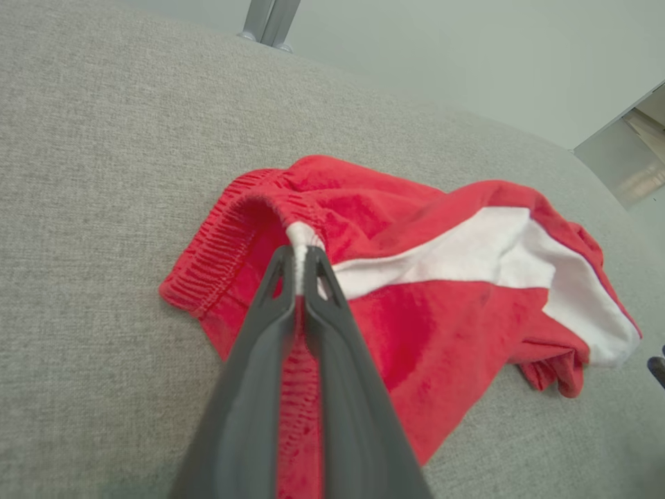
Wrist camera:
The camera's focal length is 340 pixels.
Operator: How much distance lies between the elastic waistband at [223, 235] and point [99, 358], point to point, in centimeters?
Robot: 6.2
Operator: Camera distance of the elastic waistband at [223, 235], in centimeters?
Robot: 13.0
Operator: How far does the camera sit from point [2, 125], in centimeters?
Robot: 13.0
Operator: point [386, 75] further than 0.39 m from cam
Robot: Yes.
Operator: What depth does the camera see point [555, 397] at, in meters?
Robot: 0.219
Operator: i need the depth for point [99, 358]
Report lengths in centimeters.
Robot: 11.0
